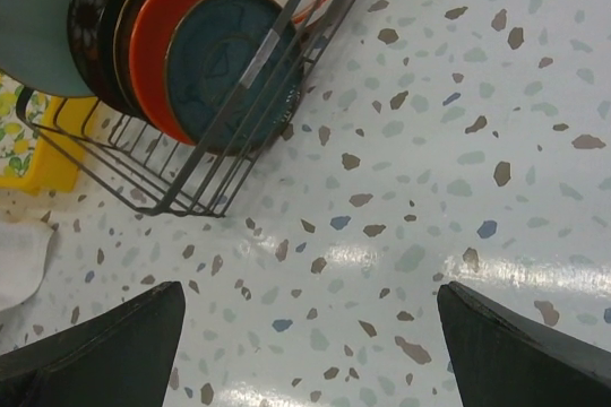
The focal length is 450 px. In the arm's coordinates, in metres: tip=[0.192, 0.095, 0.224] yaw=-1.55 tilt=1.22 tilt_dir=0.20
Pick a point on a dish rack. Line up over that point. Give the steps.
Dish rack: at (157, 174)
Spot straight below the gripper: (433, 339)
Gap right in the picture ~ -0.269 m
Gap up in the picture ~ 0.179 m
Picture right, in the arm's axes = (cos(yaw), sin(yaw)) = (cos(-1.55), sin(-1.55)) = (0.021, -1.000)
Picture up, in the arm's axes = (-sin(yaw), cos(yaw)) = (1.000, 0.021)
Move = gap right * picture right + gap up * picture up = -0.269 * (0.021, -1.000) + 0.179 * (1.000, 0.021) = (0.173, 0.273) m
Goal = tip + move = (0.192, 0.095) + (0.173, 0.273) = (0.365, 0.368) m
Length of the move = sqrt(0.173**2 + 0.273**2) = 0.323 m
Lined up to begin with (within 0.02 m)? 0.323 >= 0.02, so no
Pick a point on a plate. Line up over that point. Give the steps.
Plate: at (8, 5)
Spot straight below the gripper: (433, 339)
Gap right in the picture ~ -0.272 m
Gap up in the picture ~ 0.253 m
Picture right, in the arm's axes = (cos(yaw), sin(yaw)) = (cos(-1.55), sin(-1.55)) = (0.021, -1.000)
Picture up, in the arm's axes = (-sin(yaw), cos(yaw)) = (1.000, 0.021)
Move = gap right * picture right + gap up * picture up = -0.272 * (0.021, -1.000) + 0.253 * (1.000, 0.021) = (0.247, 0.277) m
Goal = tip + move = (0.192, 0.095) + (0.247, 0.277) = (0.439, 0.372) m
Length of the move = sqrt(0.247**2 + 0.277**2) = 0.371 m
Lined up to begin with (within 0.02 m)? 0.371 >= 0.02, so no
